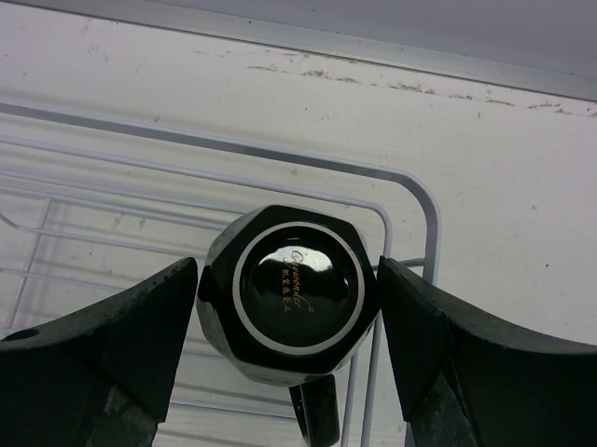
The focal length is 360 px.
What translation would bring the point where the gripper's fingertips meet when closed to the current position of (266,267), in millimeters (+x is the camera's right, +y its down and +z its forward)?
(-5, -10, -22)

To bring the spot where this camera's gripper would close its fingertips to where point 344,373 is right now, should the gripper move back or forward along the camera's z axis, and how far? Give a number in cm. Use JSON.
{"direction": "forward", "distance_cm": 9.1}

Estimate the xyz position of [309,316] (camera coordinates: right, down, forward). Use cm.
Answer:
(0.2, 3.0, 12.4)

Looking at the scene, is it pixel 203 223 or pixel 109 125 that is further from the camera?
pixel 203 223

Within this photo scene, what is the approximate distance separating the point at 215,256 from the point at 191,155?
0.150 m

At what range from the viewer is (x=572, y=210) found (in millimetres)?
271

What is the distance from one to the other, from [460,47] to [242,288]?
27.5 centimetres

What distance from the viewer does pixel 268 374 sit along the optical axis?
128 millimetres

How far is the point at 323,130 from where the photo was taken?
0.270 meters

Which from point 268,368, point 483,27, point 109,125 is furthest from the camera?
point 483,27

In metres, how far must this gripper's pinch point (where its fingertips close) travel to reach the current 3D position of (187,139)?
0.072

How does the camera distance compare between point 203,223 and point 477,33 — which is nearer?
point 203,223

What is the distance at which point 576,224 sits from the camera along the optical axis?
0.882ft

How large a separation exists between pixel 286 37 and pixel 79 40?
0.156 meters

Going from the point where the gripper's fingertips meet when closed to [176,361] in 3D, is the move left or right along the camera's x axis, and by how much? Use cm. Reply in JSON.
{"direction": "left", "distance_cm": 3.8}

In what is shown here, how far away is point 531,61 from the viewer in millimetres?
292

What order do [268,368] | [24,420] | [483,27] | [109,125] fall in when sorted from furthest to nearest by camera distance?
[483,27], [109,125], [268,368], [24,420]

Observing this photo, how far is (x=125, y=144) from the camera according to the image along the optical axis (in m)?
0.257

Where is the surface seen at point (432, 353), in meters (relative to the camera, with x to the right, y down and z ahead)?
(0.029, 0.029, 0.083)

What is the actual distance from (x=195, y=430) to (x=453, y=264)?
0.204 m

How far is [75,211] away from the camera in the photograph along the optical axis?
247mm

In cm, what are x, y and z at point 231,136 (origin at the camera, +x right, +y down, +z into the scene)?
(-5.3, -6.6, 26.4)

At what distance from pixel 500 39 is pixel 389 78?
9.1cm

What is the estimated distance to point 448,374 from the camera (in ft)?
0.241

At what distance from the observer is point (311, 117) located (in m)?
0.272

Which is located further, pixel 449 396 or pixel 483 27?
pixel 483 27

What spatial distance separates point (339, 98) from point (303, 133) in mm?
41
